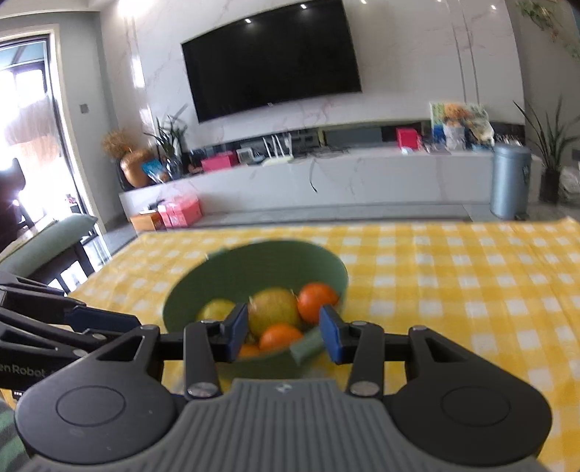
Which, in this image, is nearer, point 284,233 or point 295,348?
point 295,348

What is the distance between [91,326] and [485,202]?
72.92 inches

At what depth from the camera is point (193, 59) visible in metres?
1.66

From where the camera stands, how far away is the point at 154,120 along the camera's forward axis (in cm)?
207.2

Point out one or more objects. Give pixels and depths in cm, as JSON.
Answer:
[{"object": "green chair", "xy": [49, 243], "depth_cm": 63.4}]

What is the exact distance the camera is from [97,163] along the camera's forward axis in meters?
2.17

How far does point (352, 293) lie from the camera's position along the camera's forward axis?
1.166 ft

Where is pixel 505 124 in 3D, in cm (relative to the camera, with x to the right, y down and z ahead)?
(145.2, -76.6, 132.3)

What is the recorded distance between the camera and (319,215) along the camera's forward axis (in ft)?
5.39

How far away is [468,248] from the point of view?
0.39m

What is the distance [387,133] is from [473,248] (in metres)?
1.54

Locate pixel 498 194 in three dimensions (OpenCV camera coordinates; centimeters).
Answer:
(115.6, -23.7, 119.5)

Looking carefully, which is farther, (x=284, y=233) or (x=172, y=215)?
(x=172, y=215)

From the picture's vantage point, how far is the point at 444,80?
4.451 feet

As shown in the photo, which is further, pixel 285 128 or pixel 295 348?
pixel 285 128

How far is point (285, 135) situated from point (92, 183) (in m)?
1.93

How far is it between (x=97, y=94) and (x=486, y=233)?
316.9 cm

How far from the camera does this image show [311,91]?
1585 mm
